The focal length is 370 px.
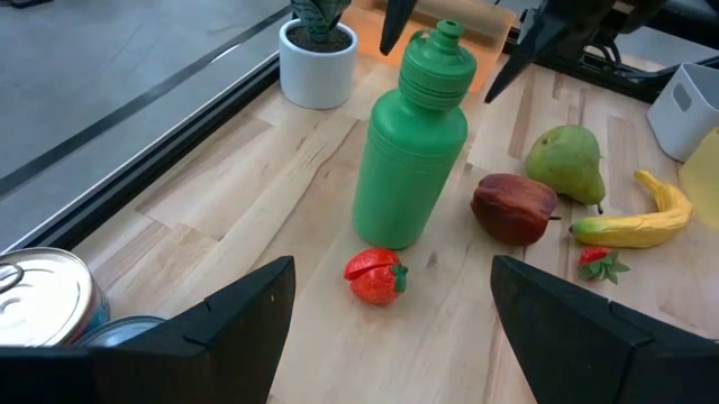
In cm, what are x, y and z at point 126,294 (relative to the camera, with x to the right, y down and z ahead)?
(-18.4, 7.0, 28.1)

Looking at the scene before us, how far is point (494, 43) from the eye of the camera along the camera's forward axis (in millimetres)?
636

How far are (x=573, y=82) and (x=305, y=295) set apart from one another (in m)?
0.59

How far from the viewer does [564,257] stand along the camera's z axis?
0.37 m

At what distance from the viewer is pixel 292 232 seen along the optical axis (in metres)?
0.34

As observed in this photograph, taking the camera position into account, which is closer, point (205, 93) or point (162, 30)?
point (205, 93)

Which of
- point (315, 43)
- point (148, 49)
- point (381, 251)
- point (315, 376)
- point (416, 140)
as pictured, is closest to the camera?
point (416, 140)

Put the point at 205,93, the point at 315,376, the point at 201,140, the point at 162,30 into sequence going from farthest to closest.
the point at 162,30, the point at 205,93, the point at 201,140, the point at 315,376

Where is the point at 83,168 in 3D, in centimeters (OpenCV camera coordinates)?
(-108.4, -14.2, 139.8)

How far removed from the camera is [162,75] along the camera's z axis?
1.83 m

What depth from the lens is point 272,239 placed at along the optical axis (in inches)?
13.08

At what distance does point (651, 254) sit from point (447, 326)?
26.0cm

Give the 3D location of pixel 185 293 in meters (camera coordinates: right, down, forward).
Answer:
(-0.141, 0.071, 0.289)

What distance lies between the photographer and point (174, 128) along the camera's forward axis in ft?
1.26

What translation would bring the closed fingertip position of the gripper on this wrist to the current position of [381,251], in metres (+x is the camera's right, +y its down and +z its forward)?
(0.005, 0.019, 0.186)

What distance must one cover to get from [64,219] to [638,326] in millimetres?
379

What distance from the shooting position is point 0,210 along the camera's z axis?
124.2 cm

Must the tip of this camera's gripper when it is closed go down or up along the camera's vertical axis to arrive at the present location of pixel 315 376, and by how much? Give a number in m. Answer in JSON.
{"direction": "down", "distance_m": 0.106}

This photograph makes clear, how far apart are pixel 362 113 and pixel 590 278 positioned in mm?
318

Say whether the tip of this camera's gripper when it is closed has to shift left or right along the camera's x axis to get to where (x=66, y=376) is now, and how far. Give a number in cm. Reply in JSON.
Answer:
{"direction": "left", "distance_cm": 3.9}

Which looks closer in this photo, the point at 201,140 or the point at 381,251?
the point at 381,251

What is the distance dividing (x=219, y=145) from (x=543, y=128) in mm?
431

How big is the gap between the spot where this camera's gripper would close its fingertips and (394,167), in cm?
15.9

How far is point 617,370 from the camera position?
0.06m

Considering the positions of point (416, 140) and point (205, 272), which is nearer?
point (416, 140)

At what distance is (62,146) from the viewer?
1.45 metres

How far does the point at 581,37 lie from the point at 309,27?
290mm
